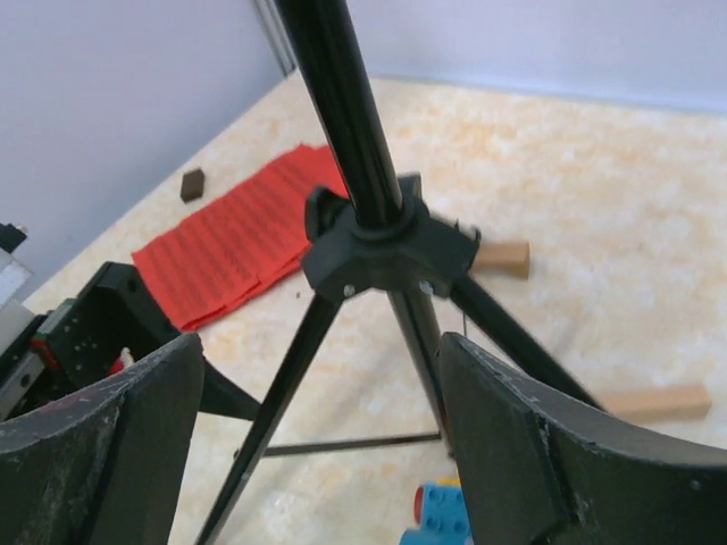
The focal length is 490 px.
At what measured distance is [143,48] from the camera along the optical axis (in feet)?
2.45

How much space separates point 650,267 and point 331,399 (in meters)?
0.30

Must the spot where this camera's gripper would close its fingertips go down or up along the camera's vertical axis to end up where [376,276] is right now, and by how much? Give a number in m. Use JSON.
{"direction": "up", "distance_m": 0.020}

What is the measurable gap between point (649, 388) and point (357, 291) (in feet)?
0.94

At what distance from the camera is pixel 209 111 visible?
869 mm

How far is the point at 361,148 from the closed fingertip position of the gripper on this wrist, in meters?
0.07

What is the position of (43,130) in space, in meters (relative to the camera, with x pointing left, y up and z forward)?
(0.461, 0.206, 0.676)

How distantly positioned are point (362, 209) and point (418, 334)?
0.257 ft

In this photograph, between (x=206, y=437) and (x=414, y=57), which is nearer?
(x=206, y=437)

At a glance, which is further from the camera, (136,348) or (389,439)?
(389,439)

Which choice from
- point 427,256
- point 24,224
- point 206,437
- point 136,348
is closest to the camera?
point 427,256

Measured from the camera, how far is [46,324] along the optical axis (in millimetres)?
219

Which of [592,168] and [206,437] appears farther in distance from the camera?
[592,168]

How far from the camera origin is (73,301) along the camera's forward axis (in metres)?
0.23

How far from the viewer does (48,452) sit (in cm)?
6.5

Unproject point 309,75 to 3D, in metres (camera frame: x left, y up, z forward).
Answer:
(0.017, 0.060, 0.149)

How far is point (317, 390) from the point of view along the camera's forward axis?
0.45 metres

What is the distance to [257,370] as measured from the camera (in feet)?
1.57

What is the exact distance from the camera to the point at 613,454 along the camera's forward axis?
0.07 meters

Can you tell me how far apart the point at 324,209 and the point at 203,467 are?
0.32m

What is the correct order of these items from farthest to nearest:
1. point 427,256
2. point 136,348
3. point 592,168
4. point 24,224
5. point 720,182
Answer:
1. point 24,224
2. point 592,168
3. point 720,182
4. point 136,348
5. point 427,256

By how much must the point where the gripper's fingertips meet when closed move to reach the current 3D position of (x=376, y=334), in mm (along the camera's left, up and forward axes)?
(-25, -37, 322)

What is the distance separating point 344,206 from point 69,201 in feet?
2.30

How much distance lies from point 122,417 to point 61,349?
6.48 inches

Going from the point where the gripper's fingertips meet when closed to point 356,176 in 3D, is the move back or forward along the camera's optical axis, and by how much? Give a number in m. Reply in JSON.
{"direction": "forward", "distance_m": 0.024}

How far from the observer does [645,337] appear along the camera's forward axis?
39.9cm

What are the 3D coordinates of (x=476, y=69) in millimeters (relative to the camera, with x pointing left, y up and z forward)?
(-162, 292, 718)
